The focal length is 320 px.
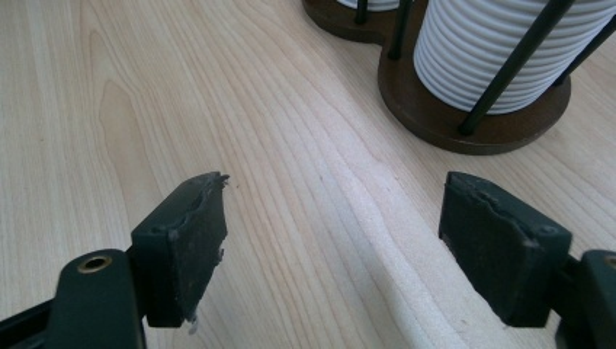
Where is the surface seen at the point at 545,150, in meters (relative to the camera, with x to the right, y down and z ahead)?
(0.132, -0.013, 0.174)

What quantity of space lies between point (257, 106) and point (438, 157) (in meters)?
0.11

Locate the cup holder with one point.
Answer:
(462, 117)

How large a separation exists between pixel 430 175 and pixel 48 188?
0.22 metres

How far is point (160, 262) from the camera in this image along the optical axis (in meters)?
0.07

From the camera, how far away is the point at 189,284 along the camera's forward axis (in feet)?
0.24

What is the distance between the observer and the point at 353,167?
6.98 inches

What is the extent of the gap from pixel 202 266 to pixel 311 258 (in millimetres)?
84

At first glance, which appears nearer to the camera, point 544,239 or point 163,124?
point 544,239

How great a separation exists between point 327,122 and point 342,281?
0.09 m

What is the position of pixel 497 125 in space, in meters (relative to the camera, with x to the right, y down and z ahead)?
(0.103, -0.026, 0.169)

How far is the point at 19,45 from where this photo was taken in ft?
0.80

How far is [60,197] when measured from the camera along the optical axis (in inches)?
7.21

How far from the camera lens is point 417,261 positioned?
0.15 meters

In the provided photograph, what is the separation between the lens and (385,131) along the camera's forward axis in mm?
186

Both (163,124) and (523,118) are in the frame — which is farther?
(163,124)

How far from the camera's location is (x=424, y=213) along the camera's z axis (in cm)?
16.3

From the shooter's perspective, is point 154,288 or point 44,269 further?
point 44,269
